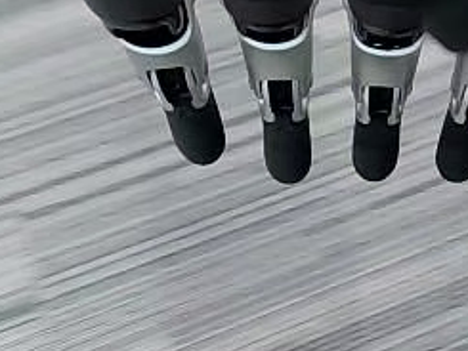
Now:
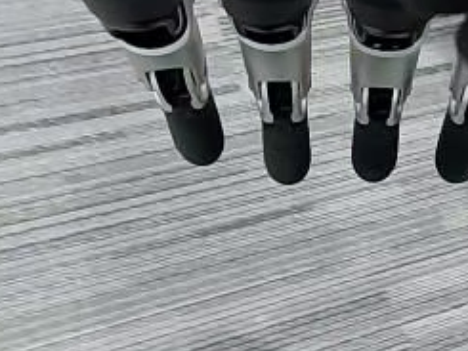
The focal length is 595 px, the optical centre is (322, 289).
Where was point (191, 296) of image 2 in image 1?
[377, 264]
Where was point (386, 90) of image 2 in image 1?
on the gripper
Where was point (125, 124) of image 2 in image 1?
hidden
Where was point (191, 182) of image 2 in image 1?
hidden
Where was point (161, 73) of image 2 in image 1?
on the gripper
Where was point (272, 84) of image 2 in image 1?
on the gripper
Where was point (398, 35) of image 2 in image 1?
on the gripper
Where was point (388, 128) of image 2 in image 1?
on the gripper
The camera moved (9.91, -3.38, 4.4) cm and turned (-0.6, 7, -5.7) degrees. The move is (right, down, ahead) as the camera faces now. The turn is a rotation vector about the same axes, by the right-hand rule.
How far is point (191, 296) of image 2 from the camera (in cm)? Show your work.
In image 1: (377, 264)
Lens distortion: small
Without the rotation = (377, 264) rotated by (0.6, -7, 5.7) degrees = (307, 260)
Disparity in x = 307 − 191 = 116 px
Pixels from centre = 307 − 322 = -15 px
Depth = (focal length × move right − pixels from centre × move ahead) ÷ disparity = (595 × 9.91 − (-15) × 4.4) ÷ 116 = (5896.45 − (-66)) ÷ 116 = 5962.45 ÷ 116 = 51.4 cm
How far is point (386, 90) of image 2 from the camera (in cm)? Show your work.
In image 1: it moves with the camera, so can't triangulate
Depth by eye ≈ 13.6 cm
